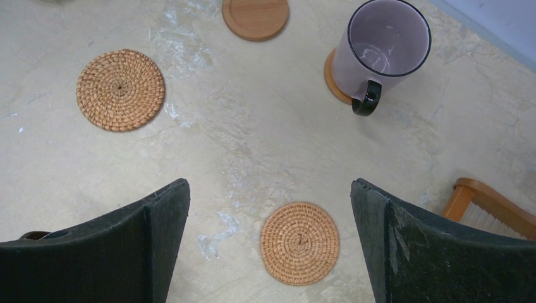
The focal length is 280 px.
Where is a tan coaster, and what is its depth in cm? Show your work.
Location: (119, 85)
Edges: (76, 90), (164, 90)
Size in pixels = 164 - 76 = 88 px
Real size ≈ 10.8 cm
Distance from the camera = focal length * real size / size in pixels = 280 * 10.8 / 88 = 34.4 cm
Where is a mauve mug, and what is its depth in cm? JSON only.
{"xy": [382, 52], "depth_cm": 35.8}
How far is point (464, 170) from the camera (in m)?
0.367
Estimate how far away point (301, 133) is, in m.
0.357
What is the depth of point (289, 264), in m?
0.330
